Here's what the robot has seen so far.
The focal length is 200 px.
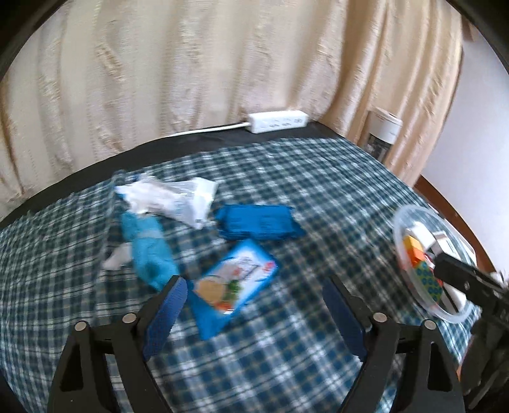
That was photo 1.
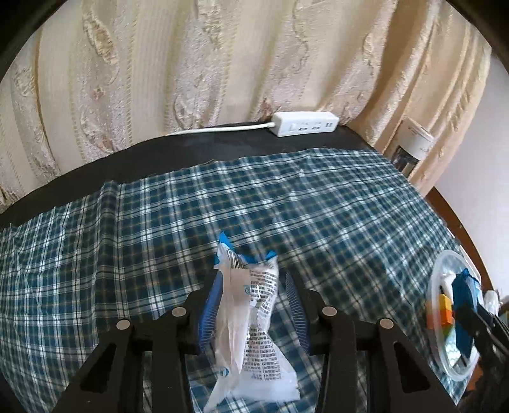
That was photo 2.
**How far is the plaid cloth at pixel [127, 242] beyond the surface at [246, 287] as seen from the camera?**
2.4 in

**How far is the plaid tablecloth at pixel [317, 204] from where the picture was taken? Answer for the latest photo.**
10.3 in

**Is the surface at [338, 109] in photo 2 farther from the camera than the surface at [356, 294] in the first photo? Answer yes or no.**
yes

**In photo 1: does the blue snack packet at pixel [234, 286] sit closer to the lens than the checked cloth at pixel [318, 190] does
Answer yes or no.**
yes

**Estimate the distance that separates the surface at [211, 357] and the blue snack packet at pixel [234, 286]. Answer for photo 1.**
2.8 in

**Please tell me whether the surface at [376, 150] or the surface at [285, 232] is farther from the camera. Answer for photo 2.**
the surface at [376, 150]

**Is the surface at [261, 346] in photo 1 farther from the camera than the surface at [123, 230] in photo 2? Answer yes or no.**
no

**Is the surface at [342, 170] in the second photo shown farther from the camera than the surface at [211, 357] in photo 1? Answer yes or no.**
yes

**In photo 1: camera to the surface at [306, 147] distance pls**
16.3 in

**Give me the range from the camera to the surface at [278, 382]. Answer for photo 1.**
5.2 in

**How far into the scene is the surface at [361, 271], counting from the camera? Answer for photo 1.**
8.4 in

